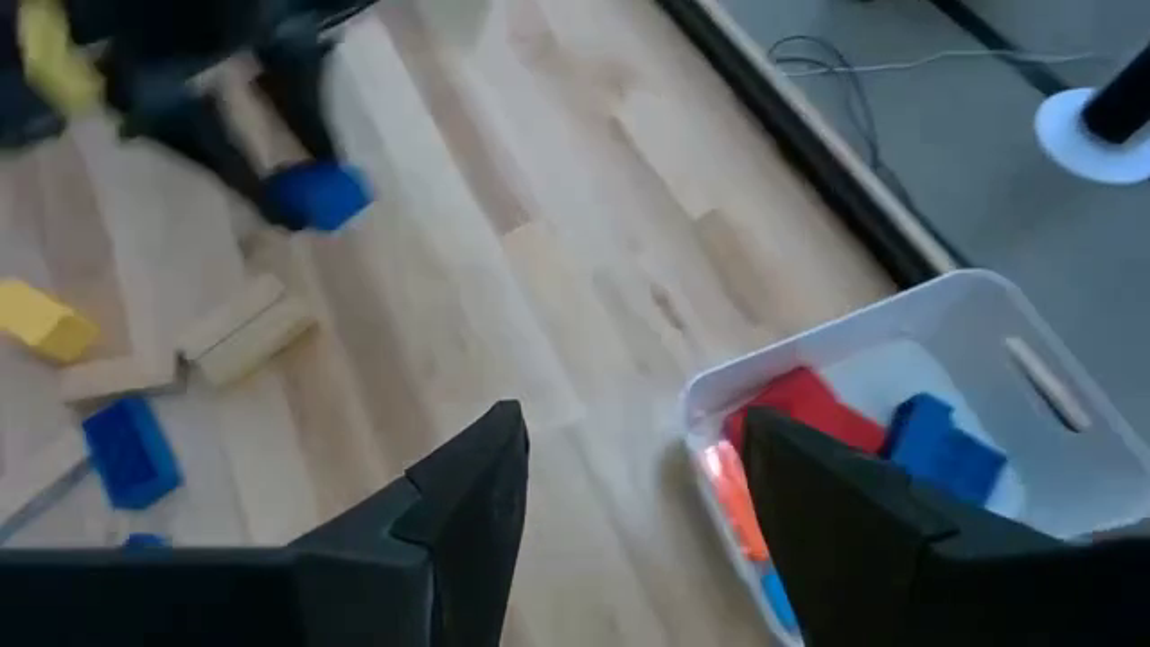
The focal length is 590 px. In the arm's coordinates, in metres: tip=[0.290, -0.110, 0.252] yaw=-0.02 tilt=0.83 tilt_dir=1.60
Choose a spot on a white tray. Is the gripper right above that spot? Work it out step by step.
White tray: at (935, 324)
Spot straight below the gripper: (624, 559)
Error right in the image ≈ 0.191 m
Error up in the image ≈ 0.130 m
Image right, in the arm's axes = (cos(yaw), sin(yaw)) = (cos(-0.02), sin(-0.02)) = (1.000, -0.020)
Image up, in the arm's axes = (-sin(yaw), cos(yaw)) = (0.020, 1.000)
Move = error right * image right + error up * image up = 0.191 * (1.000, -0.020) + 0.130 * (0.020, 1.000) = (0.194, 0.126) m
Goal = tip + move = (0.290, -0.110) + (0.194, 0.126) = (0.484, 0.016) m
Distance to move = sqrt(0.194^2 + 0.126^2) = 0.231 m
Lined up (within 0.02 m)? 0.231 >= 0.02, so no
